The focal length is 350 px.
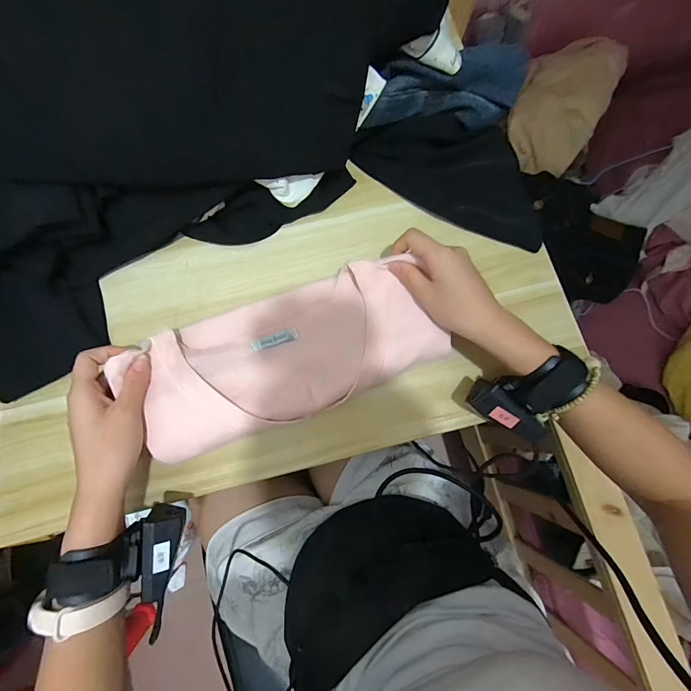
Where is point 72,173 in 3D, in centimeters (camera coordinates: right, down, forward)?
(-26.0, -16.3, 31.2)

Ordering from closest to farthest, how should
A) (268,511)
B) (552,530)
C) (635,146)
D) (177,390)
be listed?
1. (177,390)
2. (268,511)
3. (552,530)
4. (635,146)

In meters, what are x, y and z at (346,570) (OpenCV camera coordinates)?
(-0.001, 0.268, 0.415)

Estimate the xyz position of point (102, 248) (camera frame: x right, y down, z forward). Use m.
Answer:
(-0.257, -0.102, 0.349)

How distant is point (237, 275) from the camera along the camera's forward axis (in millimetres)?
385

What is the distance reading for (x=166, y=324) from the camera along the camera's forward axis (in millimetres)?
362

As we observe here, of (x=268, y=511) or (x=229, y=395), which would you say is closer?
(x=229, y=395)

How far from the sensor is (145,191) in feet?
1.12

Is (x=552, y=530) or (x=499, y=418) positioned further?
(x=552, y=530)

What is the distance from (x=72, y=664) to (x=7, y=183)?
1.300 ft

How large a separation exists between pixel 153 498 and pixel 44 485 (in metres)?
0.14

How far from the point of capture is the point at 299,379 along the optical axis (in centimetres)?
33.3

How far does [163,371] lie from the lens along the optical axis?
316mm

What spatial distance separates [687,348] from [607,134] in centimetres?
49.1

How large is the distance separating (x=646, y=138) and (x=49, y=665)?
115.6cm

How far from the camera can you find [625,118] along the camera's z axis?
2.491 feet

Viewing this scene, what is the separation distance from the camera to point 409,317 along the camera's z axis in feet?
1.14

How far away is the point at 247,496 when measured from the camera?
1.672 ft

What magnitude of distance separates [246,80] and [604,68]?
691 millimetres

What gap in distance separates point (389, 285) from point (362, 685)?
1.276ft

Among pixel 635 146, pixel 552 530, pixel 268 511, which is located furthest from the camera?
pixel 635 146

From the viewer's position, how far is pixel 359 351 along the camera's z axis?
340 mm
